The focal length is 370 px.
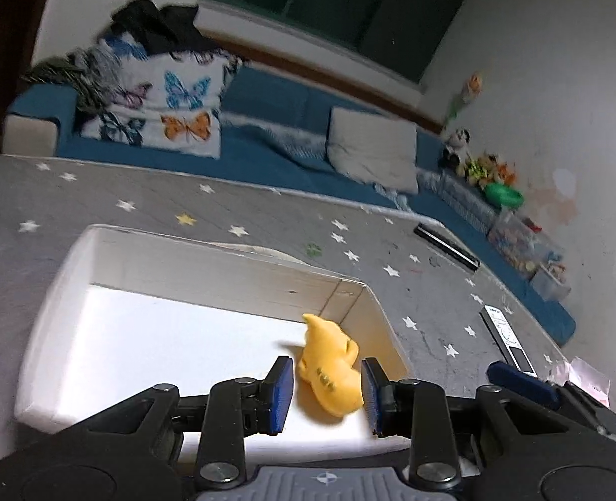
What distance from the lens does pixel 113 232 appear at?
0.940ft

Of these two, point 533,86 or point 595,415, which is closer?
point 595,415

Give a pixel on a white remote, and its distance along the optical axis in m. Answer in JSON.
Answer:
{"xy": [509, 339], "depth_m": 0.522}

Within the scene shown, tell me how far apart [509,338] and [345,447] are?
43.9cm

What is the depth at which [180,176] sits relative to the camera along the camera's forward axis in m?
0.563

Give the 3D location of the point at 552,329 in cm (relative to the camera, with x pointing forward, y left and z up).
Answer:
(150.5, -119.0, -36.7)

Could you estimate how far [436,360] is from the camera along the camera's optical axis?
43.3 centimetres

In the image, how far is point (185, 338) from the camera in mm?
312

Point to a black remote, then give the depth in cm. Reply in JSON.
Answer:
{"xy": [446, 246], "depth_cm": 75.0}

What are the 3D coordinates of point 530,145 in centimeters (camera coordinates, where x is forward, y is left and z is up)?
(207.4, -145.3, 72.3)

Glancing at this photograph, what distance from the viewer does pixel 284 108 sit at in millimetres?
1893

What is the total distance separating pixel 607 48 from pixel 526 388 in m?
2.661

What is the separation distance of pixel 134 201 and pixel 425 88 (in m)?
3.042

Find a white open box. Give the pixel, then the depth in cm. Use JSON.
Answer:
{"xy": [76, 264], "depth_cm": 24.4}

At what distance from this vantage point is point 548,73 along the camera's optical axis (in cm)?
194.6

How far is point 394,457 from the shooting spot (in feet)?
0.750

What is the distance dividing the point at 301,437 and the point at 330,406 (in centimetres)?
3.5

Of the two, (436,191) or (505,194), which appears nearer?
(505,194)

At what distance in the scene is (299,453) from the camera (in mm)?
192

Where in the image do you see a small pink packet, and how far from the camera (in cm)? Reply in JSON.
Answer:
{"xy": [589, 377], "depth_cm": 40.8}
